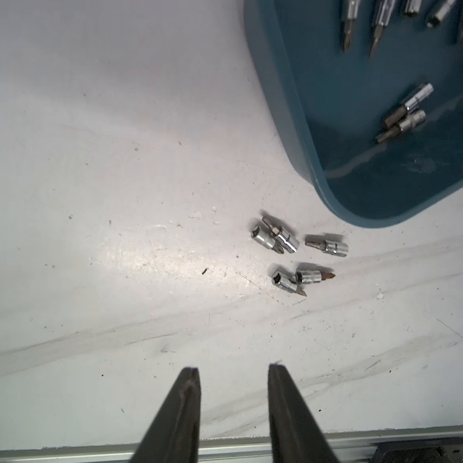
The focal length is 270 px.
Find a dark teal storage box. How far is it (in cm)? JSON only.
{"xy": [331, 91], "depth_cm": 18.3}
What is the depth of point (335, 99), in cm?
18.6
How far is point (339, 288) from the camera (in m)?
0.26
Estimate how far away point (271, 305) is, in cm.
24.6
